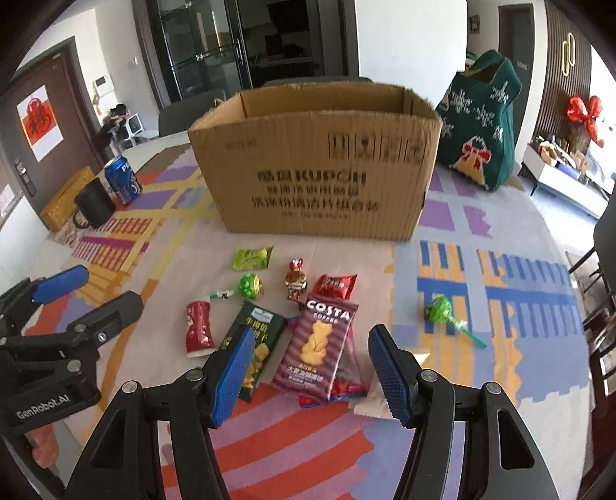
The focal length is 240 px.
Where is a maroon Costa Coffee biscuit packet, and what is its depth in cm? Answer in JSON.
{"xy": [307, 370], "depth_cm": 16.3}
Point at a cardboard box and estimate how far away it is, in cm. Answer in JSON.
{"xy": [337, 159], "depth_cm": 18.7}
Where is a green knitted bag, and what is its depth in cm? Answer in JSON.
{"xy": [476, 110], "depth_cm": 23.8}
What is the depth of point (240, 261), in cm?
25.7
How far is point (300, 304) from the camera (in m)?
0.21
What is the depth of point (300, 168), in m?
0.20
